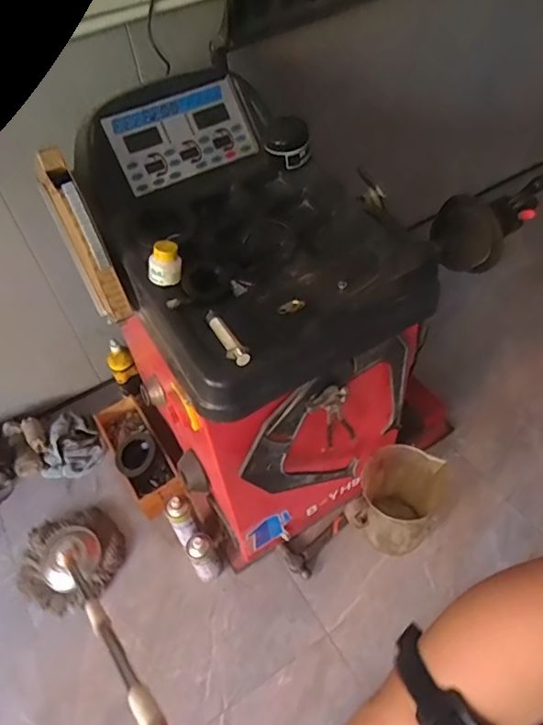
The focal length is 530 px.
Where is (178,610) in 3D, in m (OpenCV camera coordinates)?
(-0.224, 0.598, 1.278)

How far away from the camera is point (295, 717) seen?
1.11m

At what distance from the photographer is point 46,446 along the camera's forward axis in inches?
58.69

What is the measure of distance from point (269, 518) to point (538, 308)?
1174 millimetres

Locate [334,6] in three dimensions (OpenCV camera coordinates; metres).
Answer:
(0.167, -0.947, 1.411)

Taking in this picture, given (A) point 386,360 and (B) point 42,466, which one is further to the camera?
(B) point 42,466

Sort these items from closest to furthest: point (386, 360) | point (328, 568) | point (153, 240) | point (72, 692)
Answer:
point (153, 240) < point (386, 360) < point (72, 692) < point (328, 568)

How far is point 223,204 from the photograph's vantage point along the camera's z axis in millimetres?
1033

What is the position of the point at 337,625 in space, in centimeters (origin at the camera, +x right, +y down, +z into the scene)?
(15.1, 59.8, 120.6)

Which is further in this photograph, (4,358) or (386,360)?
(4,358)

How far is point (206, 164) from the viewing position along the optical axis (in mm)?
1025

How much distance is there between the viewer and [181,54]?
3.804ft

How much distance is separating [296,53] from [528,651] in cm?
199.9

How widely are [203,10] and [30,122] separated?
0.45 metres

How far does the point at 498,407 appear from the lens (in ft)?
5.35

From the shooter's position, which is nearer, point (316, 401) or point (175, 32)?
point (316, 401)

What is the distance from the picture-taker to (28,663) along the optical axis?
1.19 meters

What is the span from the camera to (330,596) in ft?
4.66

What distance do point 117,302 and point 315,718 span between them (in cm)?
94.4

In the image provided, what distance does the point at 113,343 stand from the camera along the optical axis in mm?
1511

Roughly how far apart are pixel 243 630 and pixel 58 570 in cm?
47.7

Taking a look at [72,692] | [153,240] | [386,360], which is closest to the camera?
[153,240]

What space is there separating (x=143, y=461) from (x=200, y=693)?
556mm
